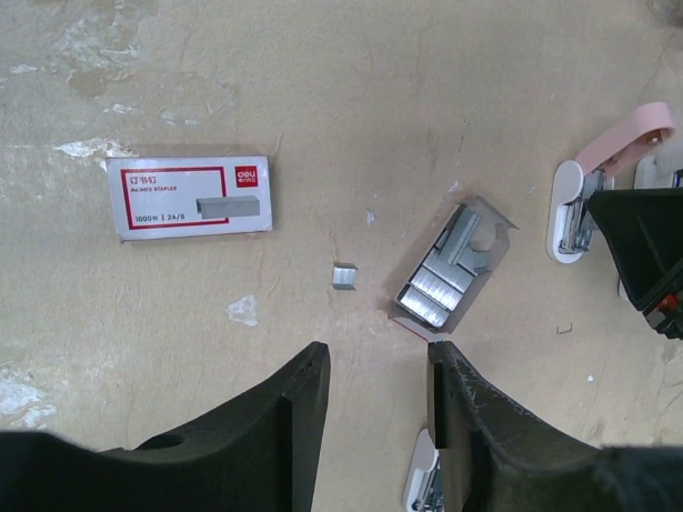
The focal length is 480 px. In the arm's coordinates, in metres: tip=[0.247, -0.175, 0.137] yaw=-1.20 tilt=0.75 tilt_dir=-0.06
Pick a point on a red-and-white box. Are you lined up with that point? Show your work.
Red-and-white box: at (181, 197)
Going straight down, the gripper lands at: (310, 281)
Gap right in the image ≈ -0.061 m
Gap up in the image ≈ 0.046 m
Image right, in the arm's axes = (cos(yaw), sin(yaw)) = (cos(-1.20), sin(-1.20)) = (0.362, -0.932)
Image up, in the arm's axes = (-sin(yaw), cos(yaw)) = (0.932, 0.362)
Move = gap right × image right + gap up × image up = -0.061 × (0.362, -0.932) + 0.046 × (0.932, 0.362) = (0.021, 0.074) m
New position = tip + move = (0.247, -0.175) + (0.021, 0.074) = (0.268, -0.101) m
Length of the move = √(0.021² + 0.074²) = 0.077 m
Lined up (within 0.02 m)? 0.077 ≥ 0.02, so no
